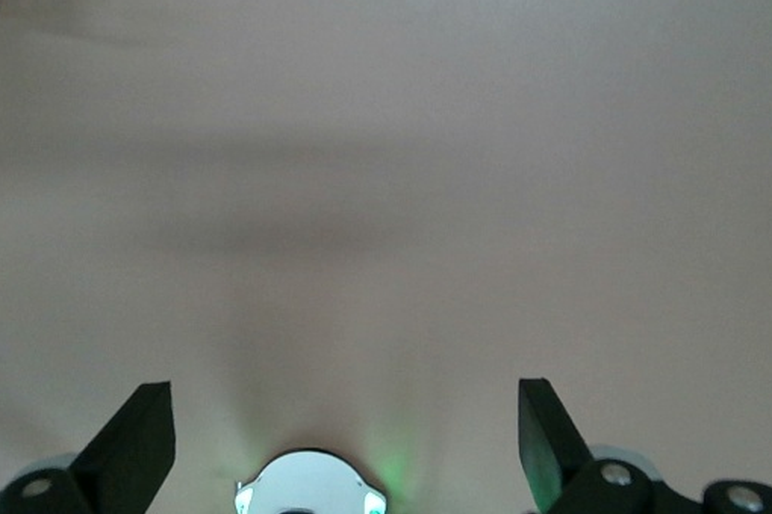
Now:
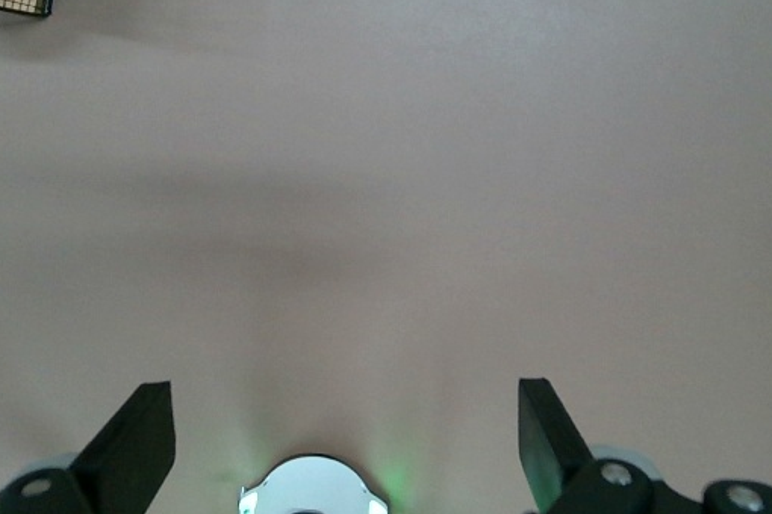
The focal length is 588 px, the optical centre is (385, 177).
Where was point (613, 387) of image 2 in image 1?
[616, 371]
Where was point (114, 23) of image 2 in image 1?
[60, 20]
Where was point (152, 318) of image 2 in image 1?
[131, 320]
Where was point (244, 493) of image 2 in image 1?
[240, 489]
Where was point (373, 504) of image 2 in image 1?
[369, 496]
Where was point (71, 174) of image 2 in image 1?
[35, 180]
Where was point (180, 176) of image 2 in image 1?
[145, 175]
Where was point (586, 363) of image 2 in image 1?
[586, 347]
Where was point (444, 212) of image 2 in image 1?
[422, 197]
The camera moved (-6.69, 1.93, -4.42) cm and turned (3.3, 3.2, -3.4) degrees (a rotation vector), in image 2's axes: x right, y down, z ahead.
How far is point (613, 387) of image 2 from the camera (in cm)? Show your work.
Match in image 1: (616, 371)
Lens distortion: small
Without the rotation = (616, 371) rotated by (-3.3, -3.2, 3.4) degrees = (571, 418)
Shift in x = 571 - 613 = -42 px
Pixels from centre = 571 - 385 = 186 px
Depth = (focal length × move right - pixels from centre × move ahead) / shift = (588 × (-6.69) - 186 × (-4.42)) / (-42) = (-3933.72 - (-822.12)) / (-42) = -3111.6 / (-42) = 74.1 cm
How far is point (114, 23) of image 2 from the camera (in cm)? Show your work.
Match in image 1: (60, 20)
Lens distortion: small
Without the rotation = (60, 20) rotated by (-3.3, -3.2, 3.4) degrees = (30, 31)
Shift in x = 30 - 114 = -84 px
Pixels from centre = 30 - 385 = -355 px
Depth = (focal length × move right - pixels from centre × move ahead) / shift = (588 × (-6.69) - (-355) × (-4.42)) / (-84) = (-3933.72 - 1569.1) / (-84) = -5502.82 / (-84) = 65.5 cm
